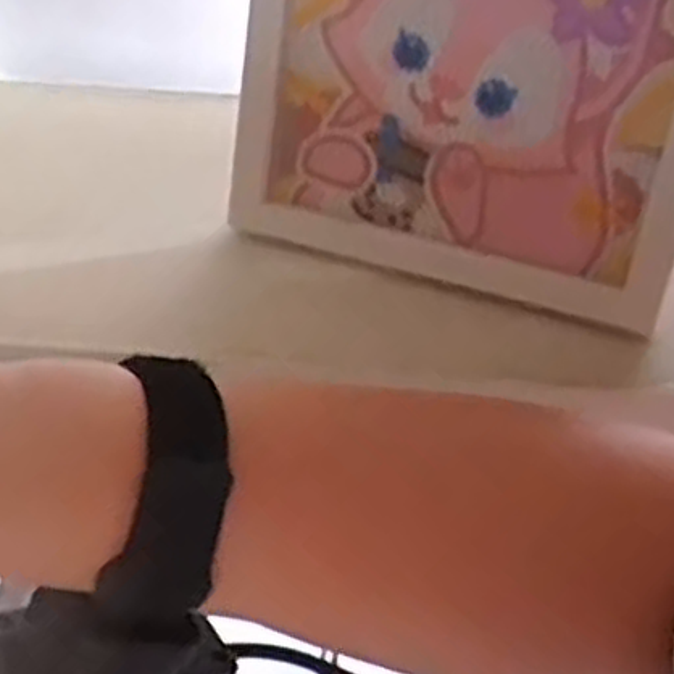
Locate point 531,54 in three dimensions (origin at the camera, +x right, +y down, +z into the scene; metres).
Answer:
(0.071, -0.105, 0.391)

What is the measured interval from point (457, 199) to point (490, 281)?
36 mm

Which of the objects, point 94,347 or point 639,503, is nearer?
point 639,503

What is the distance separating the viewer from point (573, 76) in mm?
389

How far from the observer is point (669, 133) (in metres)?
0.380

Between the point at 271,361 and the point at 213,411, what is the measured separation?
0.113 metres

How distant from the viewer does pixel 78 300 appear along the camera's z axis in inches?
16.23

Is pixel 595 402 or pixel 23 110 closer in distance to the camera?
pixel 595 402

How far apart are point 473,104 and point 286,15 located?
82 millimetres

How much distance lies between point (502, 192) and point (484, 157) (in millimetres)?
15

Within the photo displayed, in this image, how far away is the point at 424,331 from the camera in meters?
0.399

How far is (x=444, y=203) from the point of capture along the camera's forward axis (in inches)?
16.67

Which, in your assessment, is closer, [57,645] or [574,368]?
[57,645]

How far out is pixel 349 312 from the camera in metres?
0.399

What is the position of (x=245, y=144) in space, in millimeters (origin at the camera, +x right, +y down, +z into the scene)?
(-38, -81, 437)

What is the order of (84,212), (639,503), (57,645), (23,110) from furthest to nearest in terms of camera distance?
(23,110) → (84,212) → (639,503) → (57,645)

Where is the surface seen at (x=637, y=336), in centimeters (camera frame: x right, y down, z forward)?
(11.1, -0.1, 40.1)

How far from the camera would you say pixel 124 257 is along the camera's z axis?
1.427 feet

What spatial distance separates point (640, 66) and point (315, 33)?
12.4cm

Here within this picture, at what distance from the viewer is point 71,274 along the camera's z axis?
1.410 feet

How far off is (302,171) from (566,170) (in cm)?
10.7

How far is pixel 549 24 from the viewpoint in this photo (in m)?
0.387

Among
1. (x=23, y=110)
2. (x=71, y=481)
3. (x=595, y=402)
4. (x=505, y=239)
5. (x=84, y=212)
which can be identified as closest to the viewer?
(x=71, y=481)
